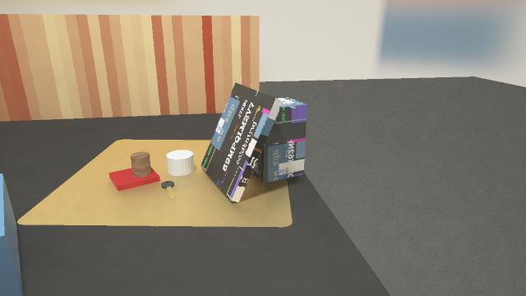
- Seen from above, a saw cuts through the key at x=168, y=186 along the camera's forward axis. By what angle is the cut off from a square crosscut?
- 67°
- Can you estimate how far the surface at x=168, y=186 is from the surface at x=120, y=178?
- 7.9 centimeters
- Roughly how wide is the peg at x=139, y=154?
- 2.9 centimeters
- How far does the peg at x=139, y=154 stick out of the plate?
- 3.3 centimeters
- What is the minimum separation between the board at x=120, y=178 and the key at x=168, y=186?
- 1.3 centimeters
